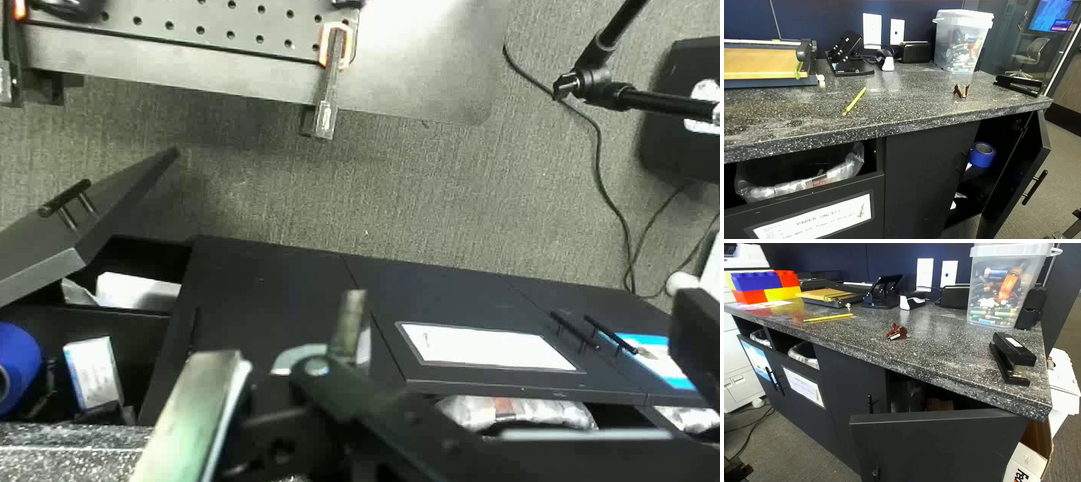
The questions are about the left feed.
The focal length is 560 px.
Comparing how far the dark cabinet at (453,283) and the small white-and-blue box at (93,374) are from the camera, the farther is the dark cabinet.
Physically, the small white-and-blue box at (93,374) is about 11.4 cm in length.
